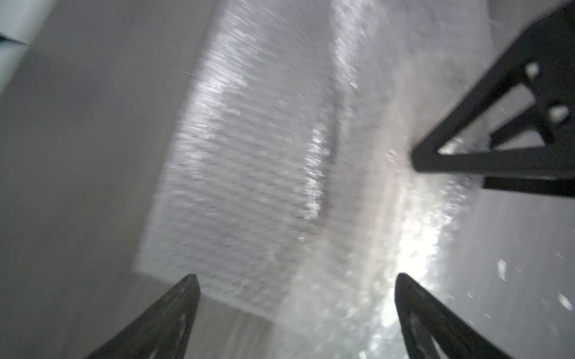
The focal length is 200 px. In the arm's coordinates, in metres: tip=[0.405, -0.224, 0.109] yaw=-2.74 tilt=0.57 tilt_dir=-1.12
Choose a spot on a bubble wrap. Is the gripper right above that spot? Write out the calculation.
Bubble wrap: at (296, 211)
Where the gripper would land: (293, 243)
Offset right in the picture: about 0.003 m
Offset up in the picture: about 0.027 m
Picture right, in the arm's axes = (cos(yaw), sin(yaw)) = (cos(-2.74), sin(-2.74)) = (-0.920, -0.391)
Picture up, in the arm's axes = (-sin(yaw), cos(yaw)) = (0.391, -0.920)
Move = offset right * picture right + offset up * picture up = 0.003 * (-0.920, -0.391) + 0.027 * (0.391, -0.920) = (0.008, -0.026) m
Goal = tip + move = (0.405, -0.224) + (0.008, -0.026) = (0.413, -0.250) m
Length of the move = sqrt(0.008^2 + (-0.026)^2) = 0.027 m
Lined up (within 0.02 m)? 0.027 >= 0.02, so no
